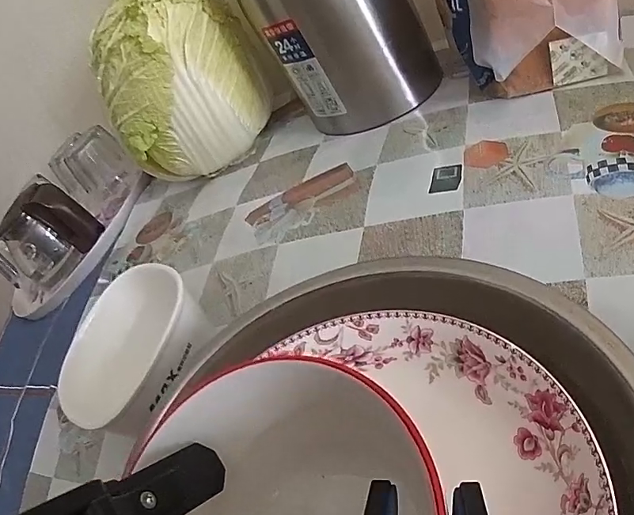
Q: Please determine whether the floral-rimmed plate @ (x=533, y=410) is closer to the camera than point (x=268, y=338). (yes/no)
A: yes
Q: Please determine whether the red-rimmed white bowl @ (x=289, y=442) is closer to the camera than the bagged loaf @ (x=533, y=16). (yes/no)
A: yes
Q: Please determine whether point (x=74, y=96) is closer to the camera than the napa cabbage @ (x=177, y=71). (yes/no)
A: no
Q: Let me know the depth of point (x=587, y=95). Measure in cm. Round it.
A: 30 centimetres
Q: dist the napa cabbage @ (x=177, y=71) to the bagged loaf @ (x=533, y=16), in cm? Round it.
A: 27 centimetres
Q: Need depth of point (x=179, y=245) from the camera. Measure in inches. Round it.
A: 17 inches
